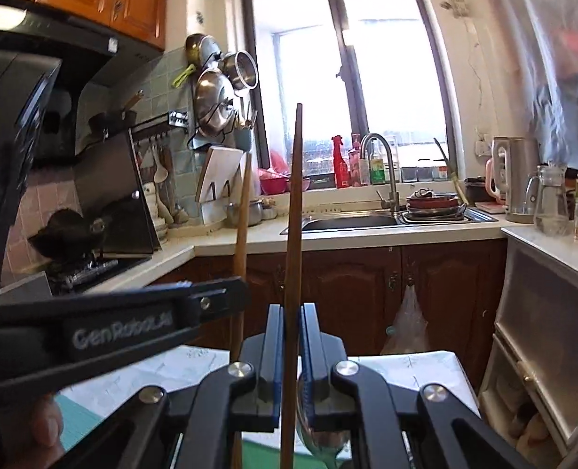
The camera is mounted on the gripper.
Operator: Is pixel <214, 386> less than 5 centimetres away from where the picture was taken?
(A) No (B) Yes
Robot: (A)
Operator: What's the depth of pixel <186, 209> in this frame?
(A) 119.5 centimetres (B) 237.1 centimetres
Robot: (A)
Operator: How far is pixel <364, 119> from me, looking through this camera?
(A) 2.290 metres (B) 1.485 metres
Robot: (B)
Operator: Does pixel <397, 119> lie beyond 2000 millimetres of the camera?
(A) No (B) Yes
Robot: (A)
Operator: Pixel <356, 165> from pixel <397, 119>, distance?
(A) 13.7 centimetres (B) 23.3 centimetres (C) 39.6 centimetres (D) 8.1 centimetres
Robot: (C)
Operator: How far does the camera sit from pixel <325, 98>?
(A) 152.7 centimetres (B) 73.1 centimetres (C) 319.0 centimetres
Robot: (A)
